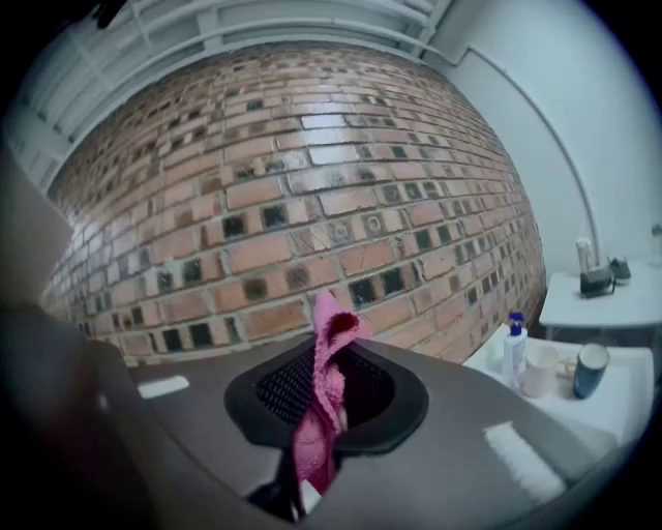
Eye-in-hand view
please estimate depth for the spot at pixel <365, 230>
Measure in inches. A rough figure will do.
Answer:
Approx. 12 inches.
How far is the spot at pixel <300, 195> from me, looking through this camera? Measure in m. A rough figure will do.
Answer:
Approx. 0.28 metres.
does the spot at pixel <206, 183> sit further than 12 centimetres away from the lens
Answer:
Yes.
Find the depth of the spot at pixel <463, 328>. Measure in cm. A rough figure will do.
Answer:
Approx. 31 centimetres.
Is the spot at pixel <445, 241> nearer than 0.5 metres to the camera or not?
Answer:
Yes.
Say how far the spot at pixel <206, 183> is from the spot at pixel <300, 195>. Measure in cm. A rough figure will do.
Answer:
Approx. 20 centimetres.
